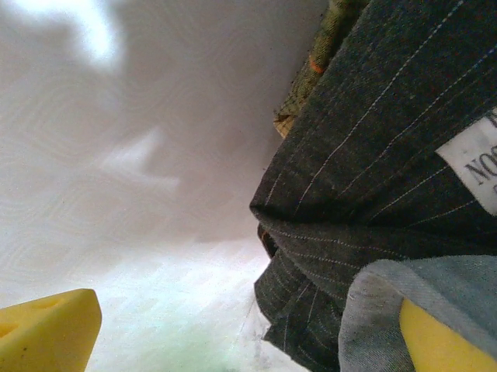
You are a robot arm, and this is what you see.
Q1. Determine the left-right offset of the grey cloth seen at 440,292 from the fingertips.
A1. Right by 4.9 centimeters

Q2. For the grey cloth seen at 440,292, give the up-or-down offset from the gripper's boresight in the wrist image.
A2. Up by 1.5 centimeters

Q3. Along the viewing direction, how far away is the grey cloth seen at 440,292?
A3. ~7.8 centimeters

